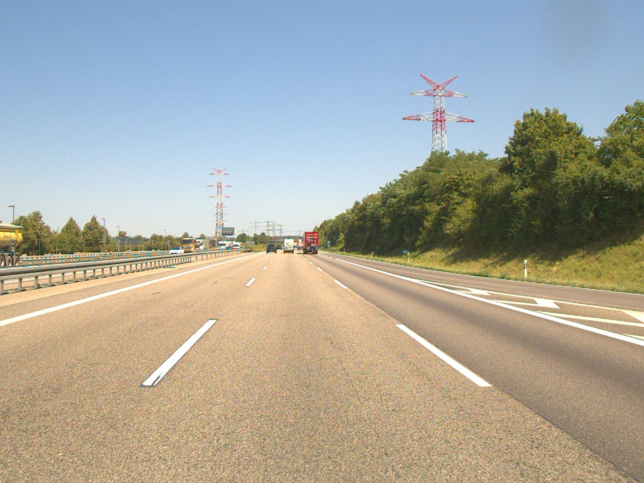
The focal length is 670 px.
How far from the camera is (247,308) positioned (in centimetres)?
1643

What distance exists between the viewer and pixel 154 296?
1978cm

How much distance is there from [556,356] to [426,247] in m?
62.2

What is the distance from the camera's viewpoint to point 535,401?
6.92 meters

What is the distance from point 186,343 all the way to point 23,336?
2.81 meters

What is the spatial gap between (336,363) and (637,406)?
145 inches

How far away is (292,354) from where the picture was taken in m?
9.59

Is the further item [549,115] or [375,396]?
[549,115]

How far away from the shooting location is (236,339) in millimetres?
11161

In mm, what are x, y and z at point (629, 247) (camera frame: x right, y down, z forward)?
(15750, 306, 34821)

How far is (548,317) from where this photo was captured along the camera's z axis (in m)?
15.6

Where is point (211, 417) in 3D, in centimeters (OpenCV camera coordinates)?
(-99, 151, 600)

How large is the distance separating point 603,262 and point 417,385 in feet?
101

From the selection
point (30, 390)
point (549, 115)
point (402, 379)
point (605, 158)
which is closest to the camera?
point (30, 390)

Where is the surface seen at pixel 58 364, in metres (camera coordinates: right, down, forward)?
(-3.29, 1.47, 8.31)

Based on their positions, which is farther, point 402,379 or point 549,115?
point 549,115

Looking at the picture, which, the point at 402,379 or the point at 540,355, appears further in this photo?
the point at 540,355

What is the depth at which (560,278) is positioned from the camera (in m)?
32.8

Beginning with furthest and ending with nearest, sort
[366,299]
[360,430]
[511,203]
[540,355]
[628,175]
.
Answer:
[511,203] → [628,175] → [366,299] → [540,355] → [360,430]

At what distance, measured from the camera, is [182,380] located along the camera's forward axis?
7586 mm

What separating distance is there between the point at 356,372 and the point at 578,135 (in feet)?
159

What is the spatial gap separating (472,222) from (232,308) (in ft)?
141

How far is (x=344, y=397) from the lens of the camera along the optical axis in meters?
6.89
